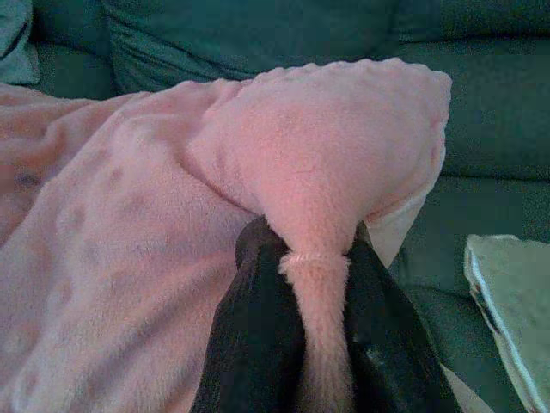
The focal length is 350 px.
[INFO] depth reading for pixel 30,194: 132 millimeters
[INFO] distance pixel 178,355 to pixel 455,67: 559 millimeters
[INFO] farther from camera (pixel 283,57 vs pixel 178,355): pixel 283,57
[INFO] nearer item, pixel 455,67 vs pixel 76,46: pixel 455,67
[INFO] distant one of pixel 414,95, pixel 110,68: pixel 110,68
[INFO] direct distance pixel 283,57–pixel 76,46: 355 millimeters
